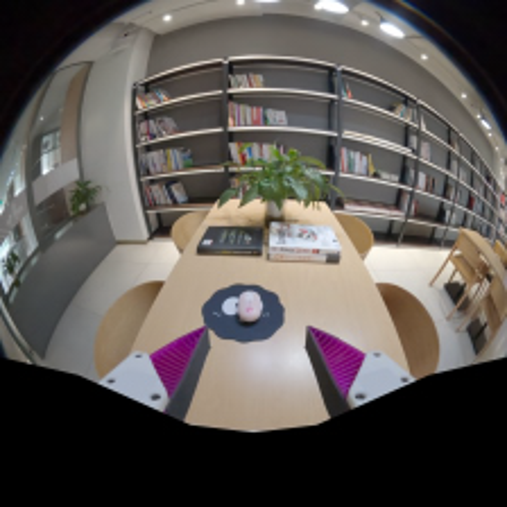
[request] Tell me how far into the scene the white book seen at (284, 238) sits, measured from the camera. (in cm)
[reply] Approx. 73 centimeters
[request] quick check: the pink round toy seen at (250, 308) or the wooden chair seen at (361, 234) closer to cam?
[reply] The pink round toy
